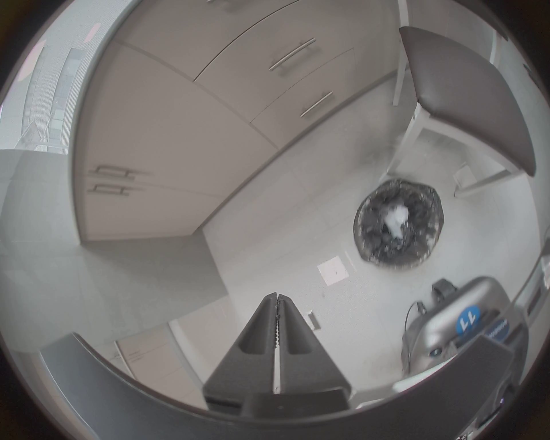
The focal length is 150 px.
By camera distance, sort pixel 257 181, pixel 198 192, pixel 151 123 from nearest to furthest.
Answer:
1. pixel 151 123
2. pixel 198 192
3. pixel 257 181

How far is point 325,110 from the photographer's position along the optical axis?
511mm

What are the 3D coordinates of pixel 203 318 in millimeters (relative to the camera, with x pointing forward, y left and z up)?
(1063, 627, -865)

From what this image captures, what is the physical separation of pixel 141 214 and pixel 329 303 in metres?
0.925

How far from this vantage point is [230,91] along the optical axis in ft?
0.983

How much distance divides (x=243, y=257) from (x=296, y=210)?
16.50 inches

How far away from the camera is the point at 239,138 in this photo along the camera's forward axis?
462 millimetres

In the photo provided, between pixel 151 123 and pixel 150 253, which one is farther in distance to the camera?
pixel 150 253

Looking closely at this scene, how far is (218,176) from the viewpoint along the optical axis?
57.9cm

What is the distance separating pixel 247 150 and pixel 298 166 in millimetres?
277

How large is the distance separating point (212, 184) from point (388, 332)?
3.459 feet

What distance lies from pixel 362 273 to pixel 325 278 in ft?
0.545

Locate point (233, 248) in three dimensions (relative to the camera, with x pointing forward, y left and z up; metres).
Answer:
(0.885, 0.255, -0.174)

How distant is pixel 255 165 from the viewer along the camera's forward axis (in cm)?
64.5

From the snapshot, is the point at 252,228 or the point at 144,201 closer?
the point at 144,201

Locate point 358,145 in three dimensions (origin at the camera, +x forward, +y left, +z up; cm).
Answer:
(57.1, -37.5, 33.7)

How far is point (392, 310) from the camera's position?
0.478 metres

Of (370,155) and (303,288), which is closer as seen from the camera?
(370,155)

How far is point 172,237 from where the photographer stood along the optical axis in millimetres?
786

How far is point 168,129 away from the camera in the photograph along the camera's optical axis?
30.1 cm

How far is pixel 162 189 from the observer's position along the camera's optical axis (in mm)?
465

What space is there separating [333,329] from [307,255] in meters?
0.408

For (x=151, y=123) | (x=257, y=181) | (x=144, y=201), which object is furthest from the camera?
(x=257, y=181)
